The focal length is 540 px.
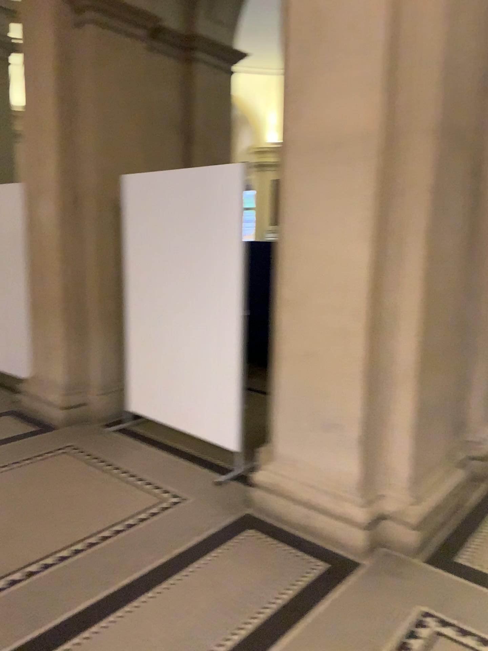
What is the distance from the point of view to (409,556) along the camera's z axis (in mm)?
2582

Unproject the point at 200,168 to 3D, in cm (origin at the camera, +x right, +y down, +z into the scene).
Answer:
(-28, -99, 345)

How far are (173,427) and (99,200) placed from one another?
1836mm

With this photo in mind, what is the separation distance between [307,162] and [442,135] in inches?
24.5

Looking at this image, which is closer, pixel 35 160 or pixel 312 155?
pixel 312 155

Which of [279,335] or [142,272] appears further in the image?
[142,272]

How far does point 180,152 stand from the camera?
15.9ft

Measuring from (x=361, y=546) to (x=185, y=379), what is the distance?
1651mm

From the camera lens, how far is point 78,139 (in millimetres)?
4090

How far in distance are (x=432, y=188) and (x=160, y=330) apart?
214 centimetres

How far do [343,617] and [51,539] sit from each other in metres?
1.45

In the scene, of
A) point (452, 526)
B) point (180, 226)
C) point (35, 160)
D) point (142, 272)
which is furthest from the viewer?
point (35, 160)

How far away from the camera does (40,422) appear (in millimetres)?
4188

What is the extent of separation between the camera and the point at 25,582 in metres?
2.34

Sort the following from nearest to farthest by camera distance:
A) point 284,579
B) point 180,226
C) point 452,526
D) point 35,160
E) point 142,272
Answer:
point 284,579 → point 452,526 → point 180,226 → point 142,272 → point 35,160

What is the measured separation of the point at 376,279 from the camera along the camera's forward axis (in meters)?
2.57

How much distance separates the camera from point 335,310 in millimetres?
2635

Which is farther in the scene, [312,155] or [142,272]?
[142,272]

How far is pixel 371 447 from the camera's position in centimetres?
272

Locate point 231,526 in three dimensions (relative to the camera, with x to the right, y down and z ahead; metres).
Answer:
(-0.07, 1.06, 2.84)

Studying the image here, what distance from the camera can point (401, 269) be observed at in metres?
2.56

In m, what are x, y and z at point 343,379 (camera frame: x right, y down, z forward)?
(0.48, 0.27, 2.64)

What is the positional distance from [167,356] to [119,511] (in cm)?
121
